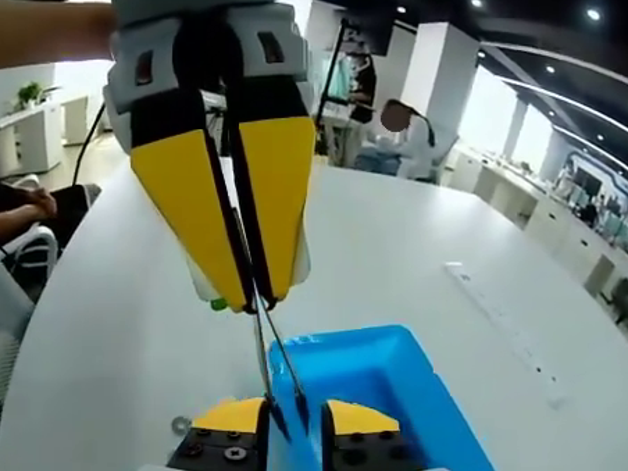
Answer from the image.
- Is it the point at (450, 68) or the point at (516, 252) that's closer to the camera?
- The point at (516, 252)
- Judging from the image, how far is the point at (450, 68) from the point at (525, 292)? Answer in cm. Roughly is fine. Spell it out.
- Three hundred ninety-seven centimetres
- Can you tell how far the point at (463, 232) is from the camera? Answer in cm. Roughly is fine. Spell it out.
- Sixty-two centimetres
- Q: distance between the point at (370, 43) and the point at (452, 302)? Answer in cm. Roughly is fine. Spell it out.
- One hundred seventy-three centimetres
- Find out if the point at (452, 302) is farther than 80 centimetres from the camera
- No
